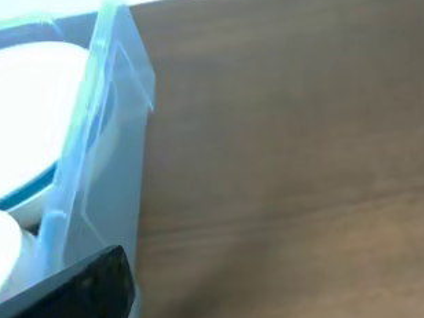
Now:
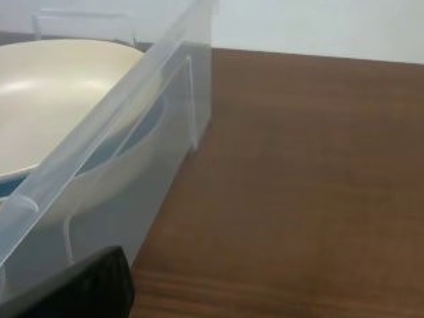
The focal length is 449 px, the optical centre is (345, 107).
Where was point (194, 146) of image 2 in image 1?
[151, 108]
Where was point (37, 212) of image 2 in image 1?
[66, 219]
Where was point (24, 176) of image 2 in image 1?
[30, 185]
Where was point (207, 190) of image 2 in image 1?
[175, 144]
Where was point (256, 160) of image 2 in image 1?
[208, 106]
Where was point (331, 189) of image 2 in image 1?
[274, 113]
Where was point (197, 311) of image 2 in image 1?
[199, 235]
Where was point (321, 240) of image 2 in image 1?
[275, 157]
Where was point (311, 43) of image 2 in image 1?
out of view
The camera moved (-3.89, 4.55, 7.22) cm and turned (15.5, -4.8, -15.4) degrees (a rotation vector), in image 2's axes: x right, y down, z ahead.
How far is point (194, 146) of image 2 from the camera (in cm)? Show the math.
Match in image 1: (151, 108)
Lens distortion: small
Corrected for the turn = (151, 108) rotated by (-15.5, 4.8, 15.4) degrees = (181, 182)
Disparity in y = 182 − 146 = 36 px
Pixels from centre = 182 − 107 = 75 px
Depth = (focal length × move down − pixels from centre × move ahead) / disparity = (449 × 4.55 − 75 × 7.22) / 36 = (2042.95 − 541.5) / 36 = 1501.45 / 36 = 41.7 cm
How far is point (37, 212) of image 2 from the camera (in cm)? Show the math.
Match in image 1: (66, 219)
Lens distortion: small
Corrected for the turn = (66, 219) rotated by (-15.5, 4.8, 15.4) degrees = (58, 269)
Disparity in y = 269 − 212 = 57 px
Pixels from centre = 269 − 107 = 162 px
Depth = (focal length × move down − pixels from centre × move ahead) / disparity = (449 × 4.55 − 162 × 7.22) / 57 = (2042.95 − 1169.64) / 57 = 873.31 / 57 = 15.3 cm
